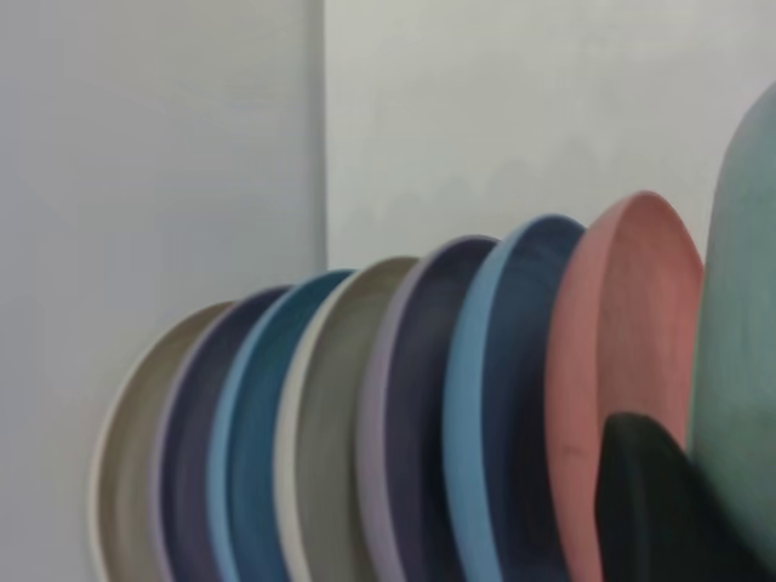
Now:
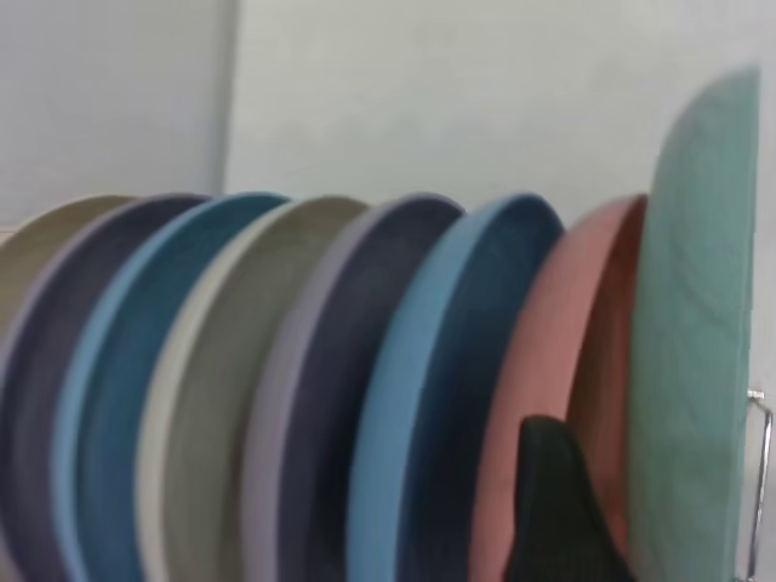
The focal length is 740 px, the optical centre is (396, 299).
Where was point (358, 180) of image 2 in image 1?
[438, 223]
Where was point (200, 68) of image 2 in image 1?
[286, 151]
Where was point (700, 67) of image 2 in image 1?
[739, 65]
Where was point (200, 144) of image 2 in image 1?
[296, 217]
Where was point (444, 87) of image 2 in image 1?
[502, 127]
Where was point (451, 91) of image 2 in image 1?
[509, 129]
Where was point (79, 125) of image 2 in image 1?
[196, 221]
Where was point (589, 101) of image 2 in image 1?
[639, 114]
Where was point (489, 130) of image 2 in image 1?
[549, 158]
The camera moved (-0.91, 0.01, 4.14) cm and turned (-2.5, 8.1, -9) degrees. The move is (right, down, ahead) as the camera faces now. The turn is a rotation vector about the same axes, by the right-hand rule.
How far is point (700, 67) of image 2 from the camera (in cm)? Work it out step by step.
Match in image 1: (739, 65)
Lens distortion: small
Without the rotation = (739, 65) rotated by (2.5, -8.1, 9) degrees = (655, 90)
Shift in x = 655 − 700 = -45 px
Pixels from centre = 655 − 396 = 259 px
Depth = (focal length × move right − pixels from centre × move ahead) / shift = (740 × (-0.91) − 259 × 4.14) / (-45) = (-673.4 − 1072.26) / (-45) = -1745.66 / (-45) = 38.8 cm
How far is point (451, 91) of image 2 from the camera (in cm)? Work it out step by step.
Match in image 1: (509, 129)
Lens distortion: small
Without the rotation = (509, 129) rotated by (2.5, -8.1, 9) degrees = (432, 109)
Shift in x = 432 − 451 = -19 px
Pixels from centre = 432 − 396 = 36 px
Depth = (focal length × move right − pixels from centre × move ahead) / shift = (740 × (-0.91) − 36 × 4.14) / (-19) = (-673.4 − 149.04) / (-19) = -822.44 / (-19) = 43.3 cm
